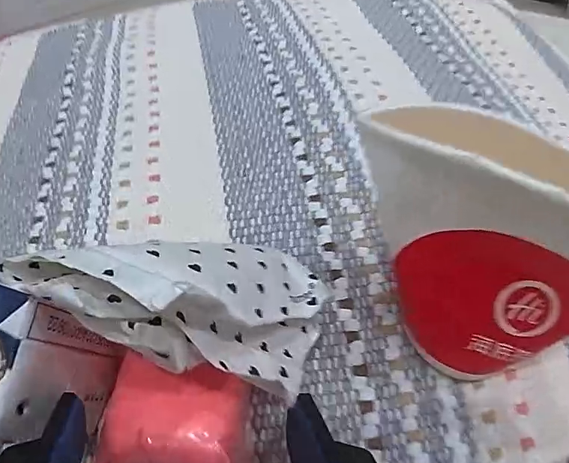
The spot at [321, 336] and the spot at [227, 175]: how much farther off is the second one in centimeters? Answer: 4.9
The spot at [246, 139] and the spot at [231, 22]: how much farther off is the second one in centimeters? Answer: 8.2
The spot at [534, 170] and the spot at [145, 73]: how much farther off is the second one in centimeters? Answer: 15.8
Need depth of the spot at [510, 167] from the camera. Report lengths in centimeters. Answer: 10.5
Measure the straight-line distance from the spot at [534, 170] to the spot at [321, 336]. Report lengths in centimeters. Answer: 8.9
